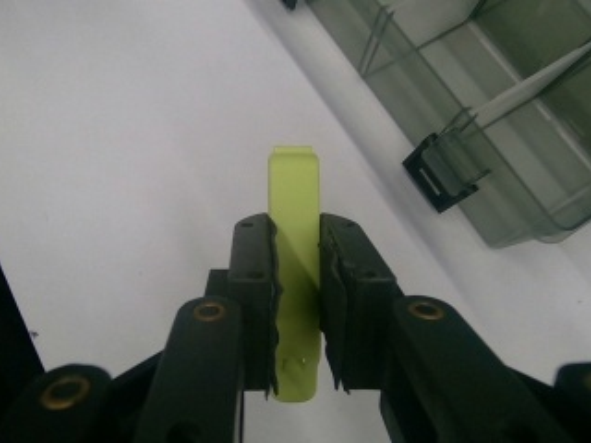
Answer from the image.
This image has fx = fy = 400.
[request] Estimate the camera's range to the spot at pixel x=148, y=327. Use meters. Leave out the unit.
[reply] 0.157
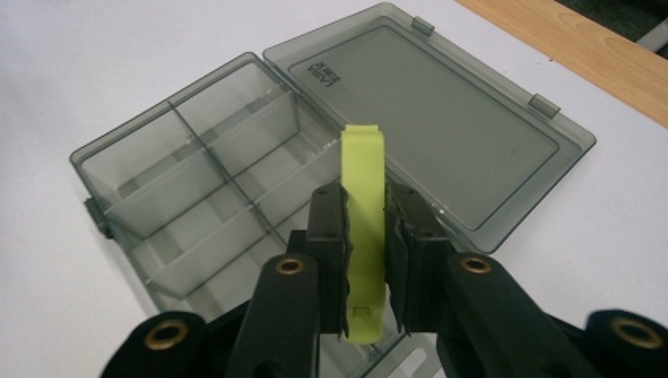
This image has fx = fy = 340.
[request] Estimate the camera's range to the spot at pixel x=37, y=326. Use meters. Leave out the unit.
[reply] 0.196
